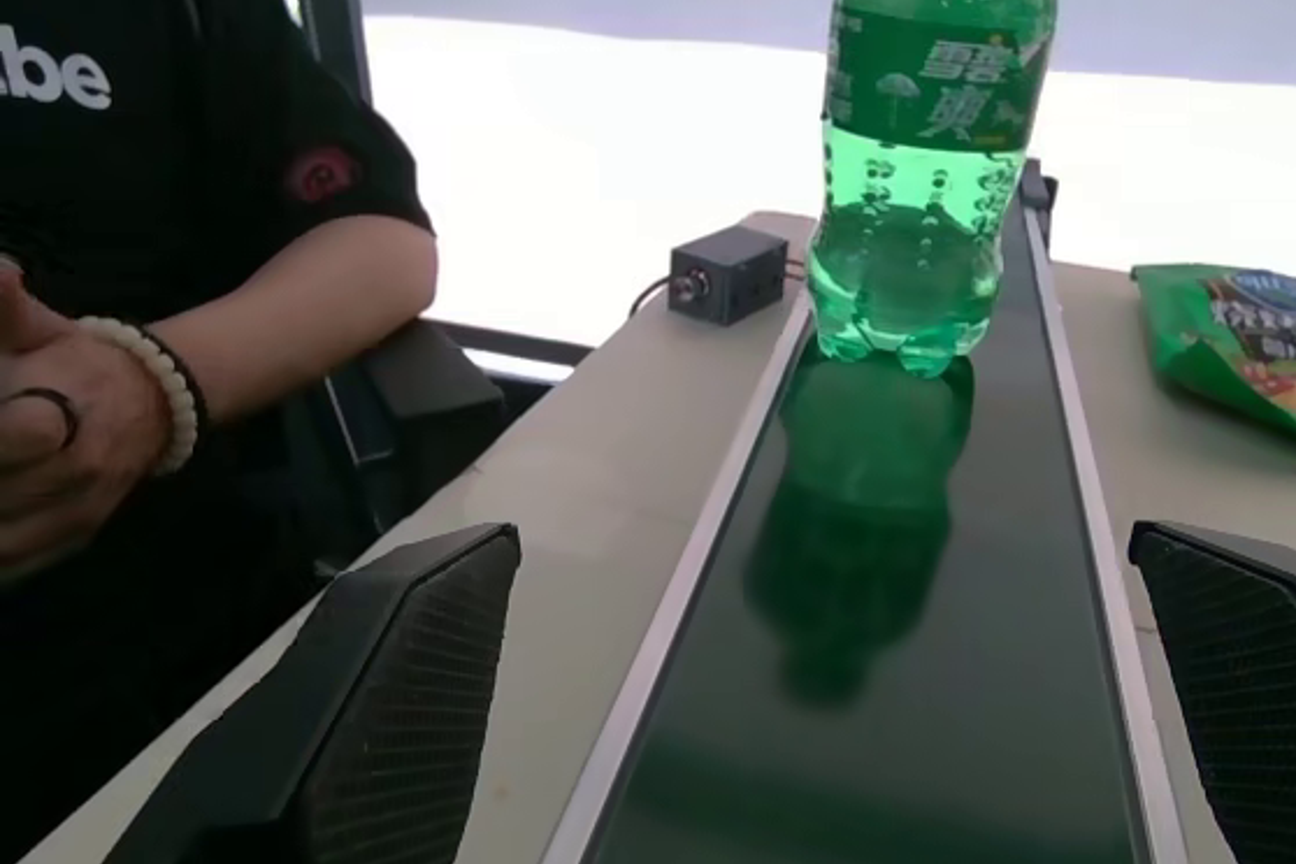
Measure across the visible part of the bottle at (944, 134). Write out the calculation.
Real size ≈ 6.0 cm
Endpoints: (825, 118), (1025, 146)
Size in the image = √((1025 − 825)² + (146 − 118)²) = 202 px
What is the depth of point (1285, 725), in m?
0.075
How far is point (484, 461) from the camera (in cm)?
37.0
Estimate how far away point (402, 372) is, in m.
0.566
